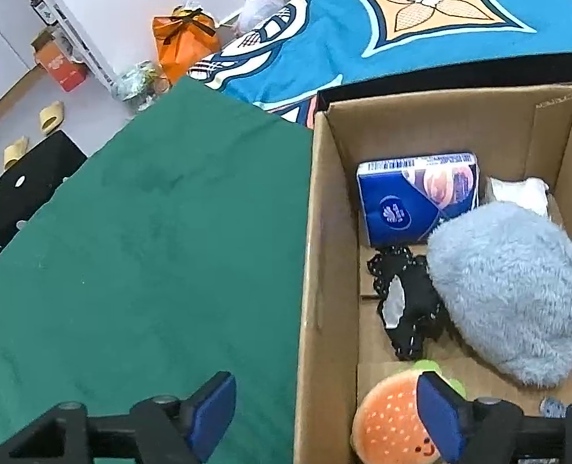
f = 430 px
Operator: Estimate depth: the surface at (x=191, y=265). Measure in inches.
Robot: ~13.8 in.
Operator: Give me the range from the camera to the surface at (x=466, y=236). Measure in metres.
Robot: ~0.189 m.
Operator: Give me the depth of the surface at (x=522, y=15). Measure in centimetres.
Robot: ~38.2 cm.
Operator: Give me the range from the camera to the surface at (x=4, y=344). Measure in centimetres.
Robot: ~39.2 cm.
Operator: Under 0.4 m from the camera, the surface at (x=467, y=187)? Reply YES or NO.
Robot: YES.
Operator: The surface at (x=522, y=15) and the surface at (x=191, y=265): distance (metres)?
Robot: ~0.430 m.
